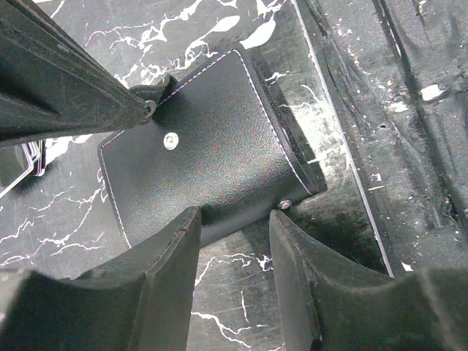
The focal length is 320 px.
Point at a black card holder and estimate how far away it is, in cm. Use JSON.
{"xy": [213, 157], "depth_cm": 14.6}
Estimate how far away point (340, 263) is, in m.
0.083
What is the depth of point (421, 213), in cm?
14.1
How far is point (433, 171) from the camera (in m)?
0.138
